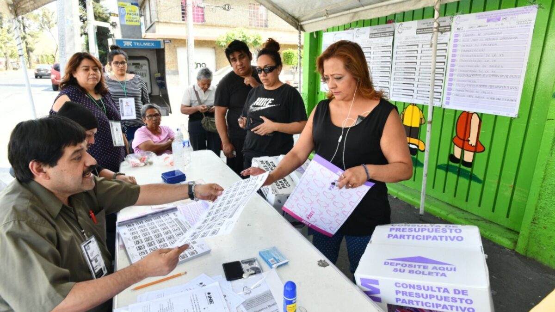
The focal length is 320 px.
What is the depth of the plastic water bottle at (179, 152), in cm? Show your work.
Edge pixels: (178, 128), (181, 171)
Physical size ≈ 34.8 cm
Apparent size = √((181 − 178)² + (171 − 128)²) = 43 px
Depth = focal length × physical size ÷ apparent size = 320 × 34.8 ÷ 43 = 259.0 cm
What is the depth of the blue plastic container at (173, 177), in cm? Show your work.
Edge pixels: (162, 179), (185, 174)
Physical size ≈ 16.9 cm
Apparent size = √((185 − 162)² + (179 − 174)²) = 24 px
Depth = focal length × physical size ÷ apparent size = 320 × 16.9 ÷ 24 = 225.3 cm
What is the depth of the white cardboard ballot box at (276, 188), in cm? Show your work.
Edge pixels: (255, 157), (281, 212)
Physical size ≈ 41.9 cm
Apparent size = √((281 − 255)² + (212 − 157)²) = 61 px
Depth = focal length × physical size ÷ apparent size = 320 × 41.9 ÷ 61 = 219.8 cm
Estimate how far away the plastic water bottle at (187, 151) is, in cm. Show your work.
Edge pixels: (185, 137), (186, 168)
Physical size ≈ 28.4 cm
Apparent size = √((186 − 185)² + (168 − 137)²) = 31 px
Depth = focal length × physical size ÷ apparent size = 320 × 28.4 ÷ 31 = 293.2 cm
